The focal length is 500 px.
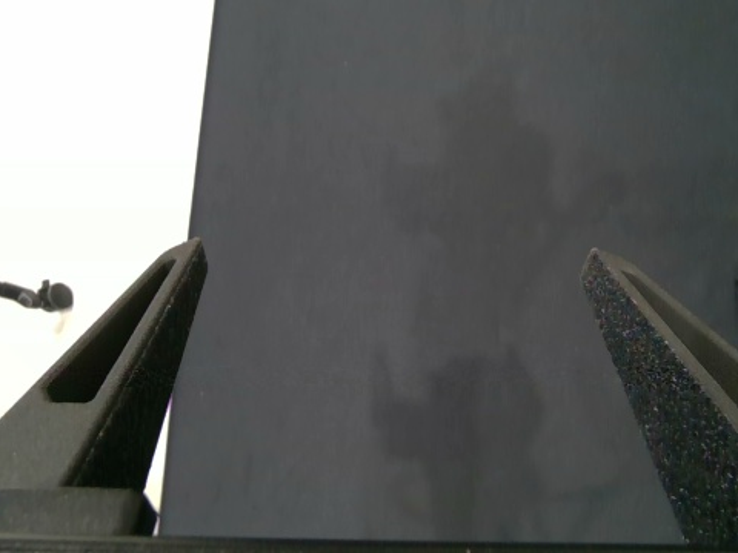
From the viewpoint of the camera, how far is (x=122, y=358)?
0.082 metres

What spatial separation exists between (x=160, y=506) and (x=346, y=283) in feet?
0.852

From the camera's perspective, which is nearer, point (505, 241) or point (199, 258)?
point (199, 258)

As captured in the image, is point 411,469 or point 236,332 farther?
point 236,332

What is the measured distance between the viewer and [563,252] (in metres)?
0.399

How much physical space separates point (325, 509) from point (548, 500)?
175mm

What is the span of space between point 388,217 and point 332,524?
260 millimetres

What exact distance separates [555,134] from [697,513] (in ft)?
1.239

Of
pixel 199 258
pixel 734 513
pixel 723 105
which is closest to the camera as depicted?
pixel 734 513

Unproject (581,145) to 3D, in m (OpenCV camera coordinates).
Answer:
(0.172, -0.107, 0.408)

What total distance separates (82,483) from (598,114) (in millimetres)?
440

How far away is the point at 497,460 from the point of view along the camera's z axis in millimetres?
389

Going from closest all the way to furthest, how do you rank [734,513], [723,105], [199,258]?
[734,513] → [199,258] → [723,105]

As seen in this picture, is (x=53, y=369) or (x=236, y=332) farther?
(x=236, y=332)

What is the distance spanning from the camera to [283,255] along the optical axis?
0.448 metres

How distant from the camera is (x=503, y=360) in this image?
398mm

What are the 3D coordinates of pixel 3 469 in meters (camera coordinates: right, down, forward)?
(-0.050, 0.026, 0.066)

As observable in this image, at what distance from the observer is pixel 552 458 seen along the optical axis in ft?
1.248

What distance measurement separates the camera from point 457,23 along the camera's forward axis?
0.445m

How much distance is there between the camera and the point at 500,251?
41.0cm

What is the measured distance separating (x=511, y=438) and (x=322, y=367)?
0.531 feet

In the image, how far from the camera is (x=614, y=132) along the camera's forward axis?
1.326 ft

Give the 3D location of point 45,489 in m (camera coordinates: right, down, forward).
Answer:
(-0.042, 0.028, 0.063)
